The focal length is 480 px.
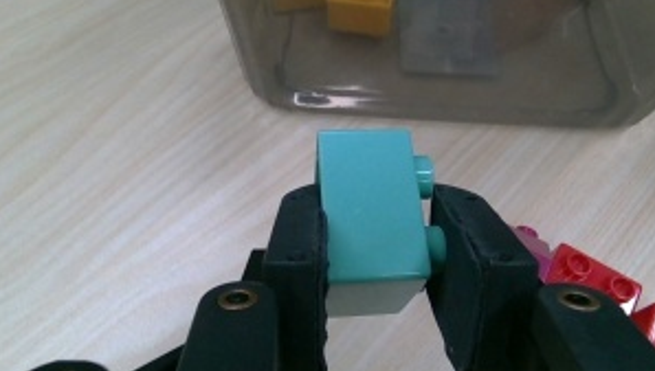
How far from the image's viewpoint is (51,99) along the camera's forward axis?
237mm

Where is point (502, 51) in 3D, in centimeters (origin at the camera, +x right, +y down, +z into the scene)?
(6.7, -5.1, 18.3)

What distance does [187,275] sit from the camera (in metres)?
0.191

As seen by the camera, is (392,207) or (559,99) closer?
(392,207)

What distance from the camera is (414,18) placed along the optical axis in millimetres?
171

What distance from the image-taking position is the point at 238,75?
0.246m

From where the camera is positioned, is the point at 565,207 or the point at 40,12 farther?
the point at 40,12

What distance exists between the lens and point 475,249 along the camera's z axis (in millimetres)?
78

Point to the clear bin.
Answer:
(489, 71)

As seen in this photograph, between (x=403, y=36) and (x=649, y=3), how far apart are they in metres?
0.082

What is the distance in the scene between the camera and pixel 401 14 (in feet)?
0.559

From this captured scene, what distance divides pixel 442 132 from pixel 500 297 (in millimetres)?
163

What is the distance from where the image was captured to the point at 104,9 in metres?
0.271

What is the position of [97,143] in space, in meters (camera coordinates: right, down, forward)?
(-0.106, -0.019, 0.224)

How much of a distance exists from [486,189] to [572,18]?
0.253ft

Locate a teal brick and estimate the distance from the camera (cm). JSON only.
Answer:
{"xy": [370, 214], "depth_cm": 9.4}

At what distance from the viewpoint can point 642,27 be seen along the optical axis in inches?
6.61

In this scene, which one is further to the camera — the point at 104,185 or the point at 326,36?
the point at 104,185

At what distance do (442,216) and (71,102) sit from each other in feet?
0.691
